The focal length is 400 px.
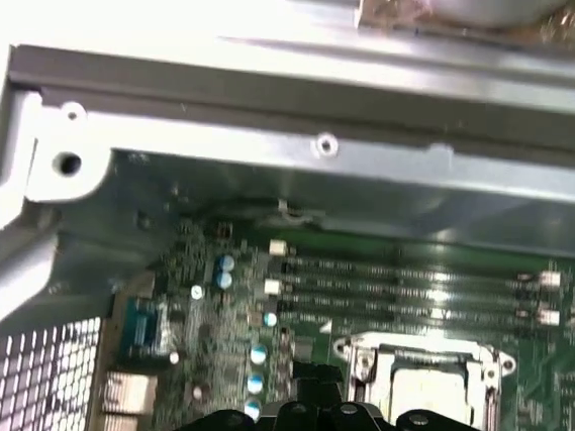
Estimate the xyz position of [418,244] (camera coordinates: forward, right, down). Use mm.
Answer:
(229, 76, 17)

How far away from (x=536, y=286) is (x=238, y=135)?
8.21 inches

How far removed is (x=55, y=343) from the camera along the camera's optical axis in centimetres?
14.6

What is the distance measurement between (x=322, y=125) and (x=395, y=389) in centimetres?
17.7

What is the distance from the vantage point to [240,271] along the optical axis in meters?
0.226

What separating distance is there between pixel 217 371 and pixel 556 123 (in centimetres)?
19.5

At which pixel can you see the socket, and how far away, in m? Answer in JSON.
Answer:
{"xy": [366, 359], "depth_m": 0.215}

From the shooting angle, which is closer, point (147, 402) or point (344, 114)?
point (344, 114)

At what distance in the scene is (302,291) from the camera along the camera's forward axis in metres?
0.222

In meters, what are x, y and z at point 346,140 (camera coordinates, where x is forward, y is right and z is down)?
(0.081, 0.012, -0.015)

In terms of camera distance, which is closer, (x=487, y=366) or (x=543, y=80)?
(x=487, y=366)

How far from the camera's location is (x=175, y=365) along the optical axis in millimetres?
216

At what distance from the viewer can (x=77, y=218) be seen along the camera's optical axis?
0.096 metres

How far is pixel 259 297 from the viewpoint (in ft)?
0.729

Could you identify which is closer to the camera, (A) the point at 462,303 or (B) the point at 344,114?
(B) the point at 344,114

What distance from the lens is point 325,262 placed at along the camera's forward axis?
0.226 m

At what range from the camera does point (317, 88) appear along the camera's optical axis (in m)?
0.080

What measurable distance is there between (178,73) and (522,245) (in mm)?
208

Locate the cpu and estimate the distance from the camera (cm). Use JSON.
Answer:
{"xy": [430, 394], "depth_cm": 20.9}
